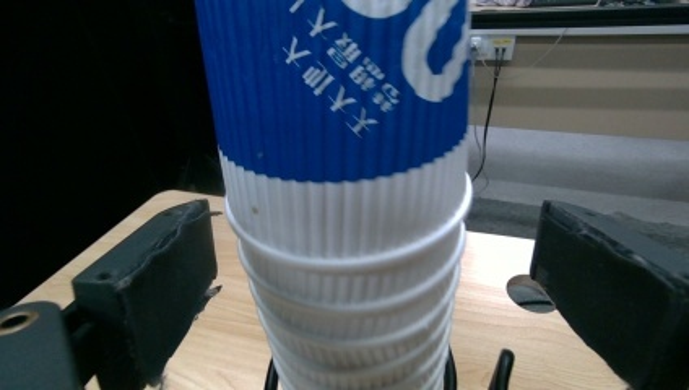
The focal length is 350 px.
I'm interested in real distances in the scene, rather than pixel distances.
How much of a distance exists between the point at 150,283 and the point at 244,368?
294mm

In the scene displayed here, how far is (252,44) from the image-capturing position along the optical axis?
69mm

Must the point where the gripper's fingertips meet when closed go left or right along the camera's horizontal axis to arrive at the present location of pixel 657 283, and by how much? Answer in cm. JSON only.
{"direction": "right", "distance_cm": 4.3}

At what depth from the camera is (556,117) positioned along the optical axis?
1322mm

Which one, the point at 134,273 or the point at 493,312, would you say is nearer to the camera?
the point at 134,273

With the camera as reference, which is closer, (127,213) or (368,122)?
(368,122)

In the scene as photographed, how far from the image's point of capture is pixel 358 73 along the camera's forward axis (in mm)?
68

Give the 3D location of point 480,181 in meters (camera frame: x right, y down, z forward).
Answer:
(0.653, -0.064, 1.688)

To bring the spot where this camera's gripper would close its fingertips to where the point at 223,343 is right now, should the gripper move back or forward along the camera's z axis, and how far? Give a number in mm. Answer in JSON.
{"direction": "forward", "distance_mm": 227}

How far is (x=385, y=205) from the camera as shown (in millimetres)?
82

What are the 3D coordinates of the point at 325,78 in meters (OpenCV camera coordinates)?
(-0.003, -0.022, 0.068)

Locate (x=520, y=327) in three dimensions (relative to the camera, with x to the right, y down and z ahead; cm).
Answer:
(16.5, 12.4, 32.8)

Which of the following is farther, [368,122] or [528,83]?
[528,83]

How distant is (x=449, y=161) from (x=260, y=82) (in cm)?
4.8

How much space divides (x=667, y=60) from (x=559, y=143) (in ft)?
2.70

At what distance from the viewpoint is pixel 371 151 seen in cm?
7.6

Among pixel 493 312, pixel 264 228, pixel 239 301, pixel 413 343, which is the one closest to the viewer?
pixel 264 228

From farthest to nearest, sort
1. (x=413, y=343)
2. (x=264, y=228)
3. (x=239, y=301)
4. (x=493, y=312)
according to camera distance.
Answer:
(x=239, y=301) → (x=493, y=312) → (x=413, y=343) → (x=264, y=228)

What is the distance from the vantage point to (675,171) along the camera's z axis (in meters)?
1.63

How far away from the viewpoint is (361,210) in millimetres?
81

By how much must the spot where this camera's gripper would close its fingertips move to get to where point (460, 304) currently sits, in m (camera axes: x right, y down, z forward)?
(0.109, 0.104, 0.242)

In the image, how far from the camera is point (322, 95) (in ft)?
0.23

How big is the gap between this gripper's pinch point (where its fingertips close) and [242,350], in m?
0.28

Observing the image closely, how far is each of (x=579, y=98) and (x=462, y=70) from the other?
4.839 feet

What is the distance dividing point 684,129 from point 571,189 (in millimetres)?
448

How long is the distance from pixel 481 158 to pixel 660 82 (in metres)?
0.65

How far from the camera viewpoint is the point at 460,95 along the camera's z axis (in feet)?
0.27
